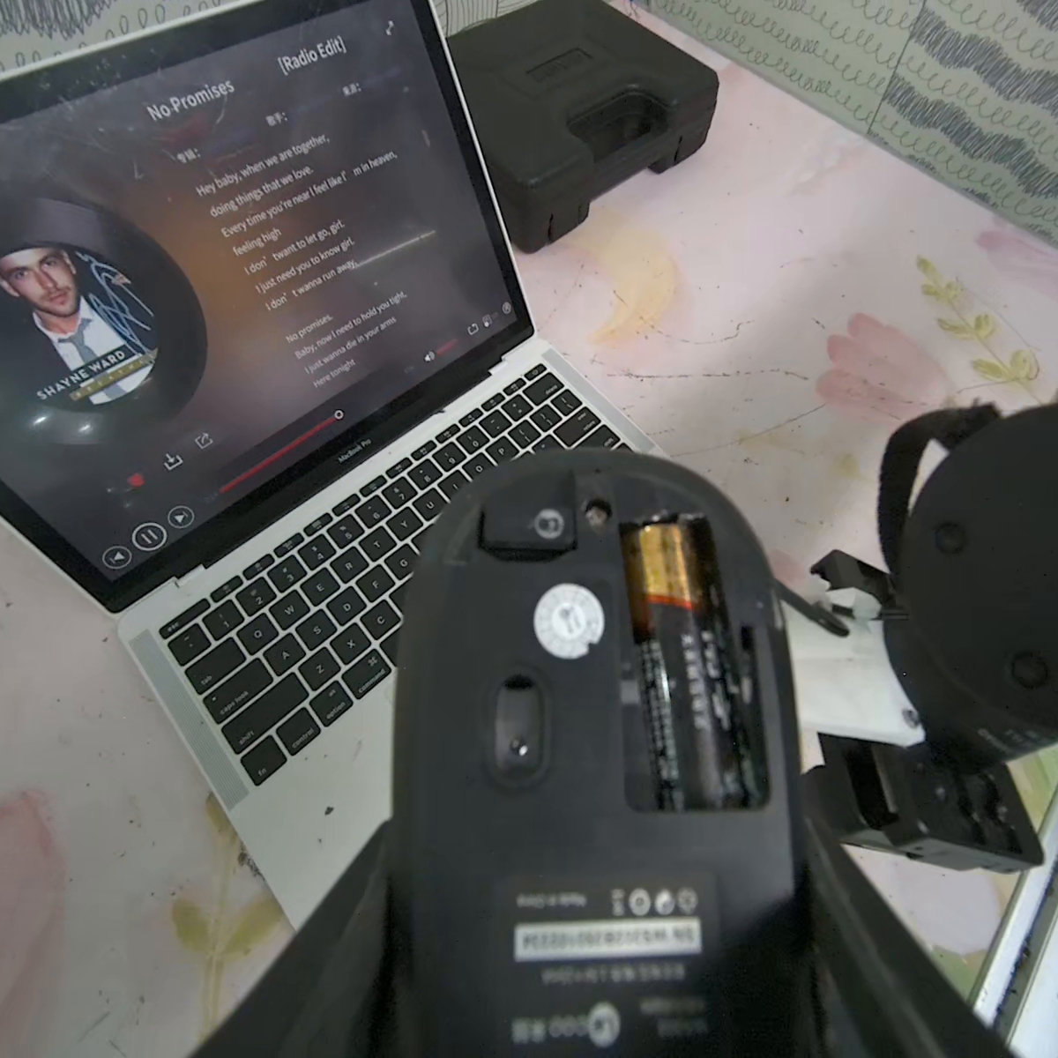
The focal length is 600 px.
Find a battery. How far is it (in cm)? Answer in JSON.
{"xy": [691, 718], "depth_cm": 8.3}
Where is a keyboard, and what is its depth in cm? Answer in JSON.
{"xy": [280, 648], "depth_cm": 32.0}
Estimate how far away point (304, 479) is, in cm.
36.1
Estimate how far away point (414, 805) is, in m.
0.077
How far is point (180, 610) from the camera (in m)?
0.324
